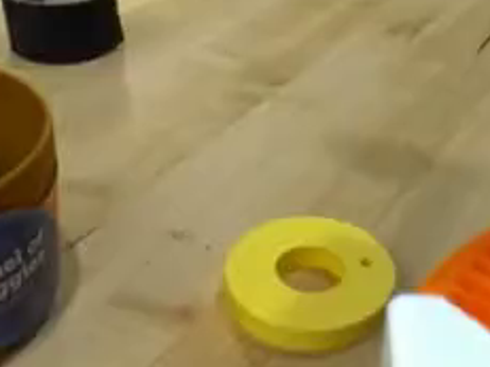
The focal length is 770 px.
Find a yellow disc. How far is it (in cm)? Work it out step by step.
Position in the image: (304, 321)
Endpoints: (225, 284), (393, 284)
Size in the image = 393 − 225 = 168 px
Physical size ≈ 8.4 cm
Depth = focal length × physical size ÷ size in the image = 770 × 8.4 ÷ 168 = 38.5 cm
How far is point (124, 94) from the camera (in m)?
0.560
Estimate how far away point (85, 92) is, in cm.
55.8
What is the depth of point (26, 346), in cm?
36.2
